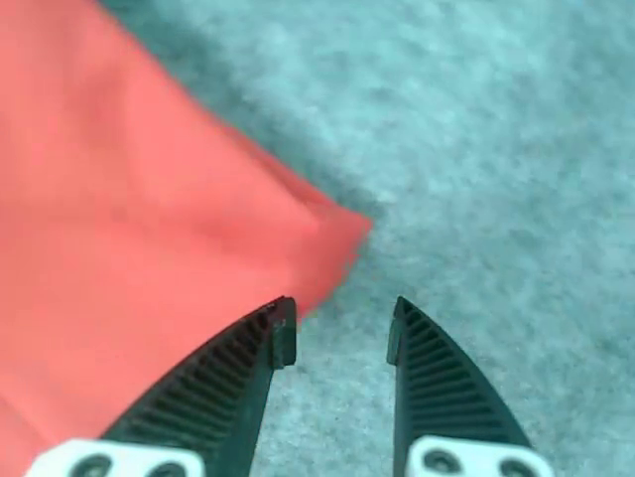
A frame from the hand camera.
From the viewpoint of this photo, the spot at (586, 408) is 15.3 centimeters away.
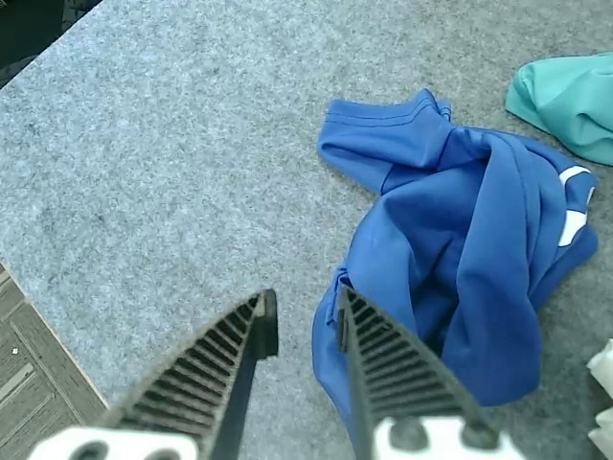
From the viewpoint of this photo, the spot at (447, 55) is 32.4 centimeters away.
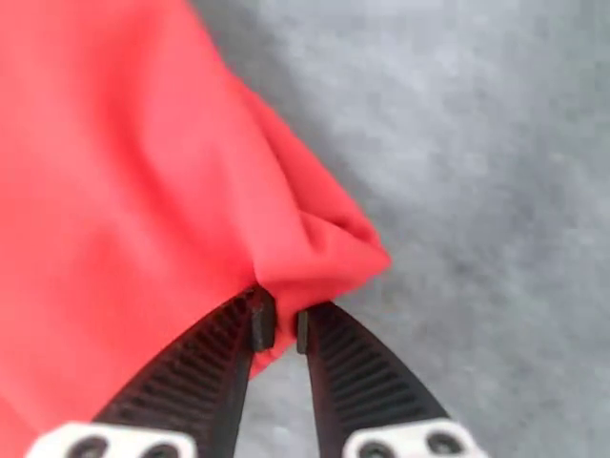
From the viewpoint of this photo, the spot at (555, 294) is 11.8 centimeters away.
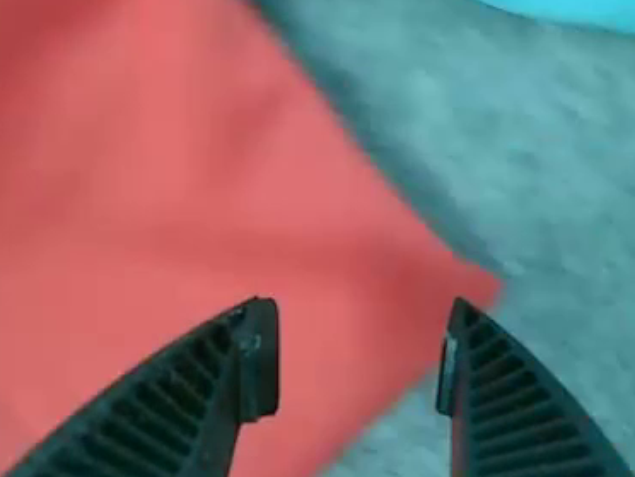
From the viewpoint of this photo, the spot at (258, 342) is 12.1 centimeters away.
